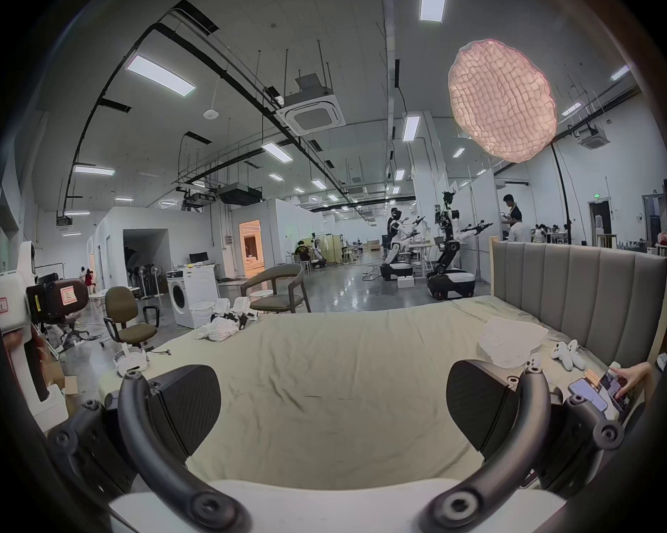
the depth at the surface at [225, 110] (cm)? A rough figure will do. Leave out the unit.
407

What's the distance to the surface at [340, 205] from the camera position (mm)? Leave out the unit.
7996

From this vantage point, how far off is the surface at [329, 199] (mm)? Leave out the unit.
8253

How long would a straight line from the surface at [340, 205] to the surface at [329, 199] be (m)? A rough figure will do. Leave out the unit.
0.61

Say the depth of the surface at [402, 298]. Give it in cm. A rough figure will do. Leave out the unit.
298

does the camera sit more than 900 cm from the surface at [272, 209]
No

